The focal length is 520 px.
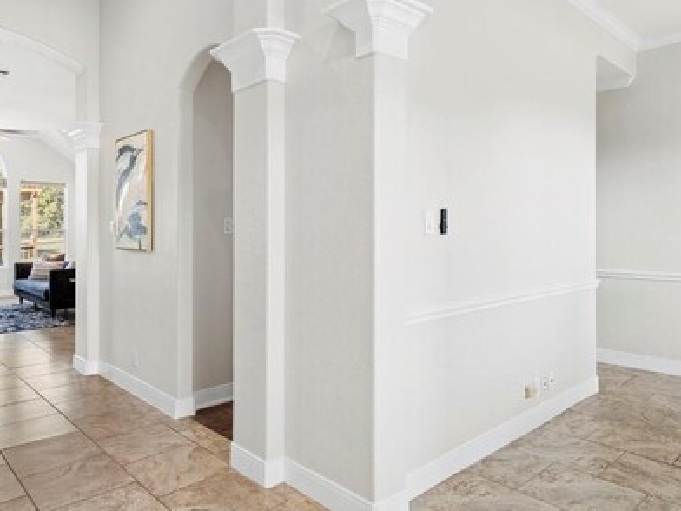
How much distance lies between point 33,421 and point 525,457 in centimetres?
318

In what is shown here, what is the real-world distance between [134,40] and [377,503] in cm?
373

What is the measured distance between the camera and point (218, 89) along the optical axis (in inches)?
154

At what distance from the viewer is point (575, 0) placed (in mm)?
3854

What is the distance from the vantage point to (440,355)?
2753 millimetres

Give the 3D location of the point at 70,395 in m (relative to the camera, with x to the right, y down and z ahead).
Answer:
(-2.12, 1.09, 4.05)

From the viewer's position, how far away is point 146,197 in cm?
386

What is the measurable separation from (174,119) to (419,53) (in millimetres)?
1863

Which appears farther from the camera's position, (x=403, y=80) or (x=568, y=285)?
(x=568, y=285)

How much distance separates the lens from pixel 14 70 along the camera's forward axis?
625 cm

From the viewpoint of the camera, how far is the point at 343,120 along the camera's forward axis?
2.37 meters

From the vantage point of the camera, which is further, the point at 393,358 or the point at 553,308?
the point at 553,308

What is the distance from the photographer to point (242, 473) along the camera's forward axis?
9.17 feet

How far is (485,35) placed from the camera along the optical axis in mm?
3006

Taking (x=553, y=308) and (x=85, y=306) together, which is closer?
(x=553, y=308)

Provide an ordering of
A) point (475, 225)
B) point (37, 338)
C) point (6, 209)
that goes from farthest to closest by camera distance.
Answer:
point (6, 209), point (37, 338), point (475, 225)

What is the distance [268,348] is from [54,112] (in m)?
7.53

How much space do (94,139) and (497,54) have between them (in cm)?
340

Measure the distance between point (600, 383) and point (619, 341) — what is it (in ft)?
2.76

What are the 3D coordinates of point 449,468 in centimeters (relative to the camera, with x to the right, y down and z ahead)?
(57, 113, 283)

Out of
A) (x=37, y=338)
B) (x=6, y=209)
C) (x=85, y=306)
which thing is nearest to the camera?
(x=85, y=306)

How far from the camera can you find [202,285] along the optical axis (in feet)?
12.8

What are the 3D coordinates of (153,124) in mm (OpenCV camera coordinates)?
(-1397, -980, 3852)
